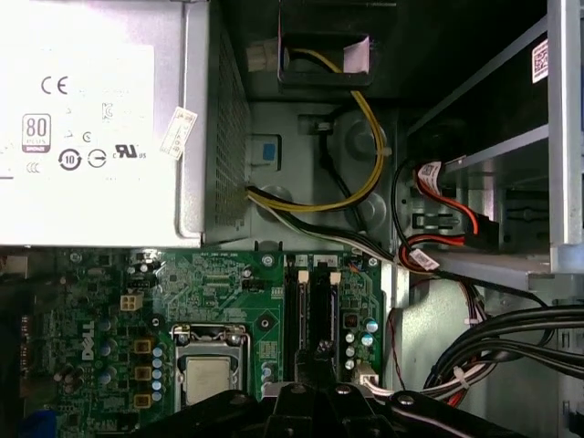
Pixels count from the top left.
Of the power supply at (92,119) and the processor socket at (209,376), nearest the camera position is the power supply.
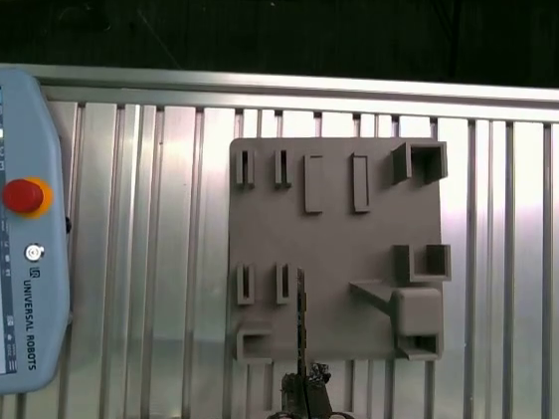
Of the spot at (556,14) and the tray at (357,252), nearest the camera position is the tray at (357,252).
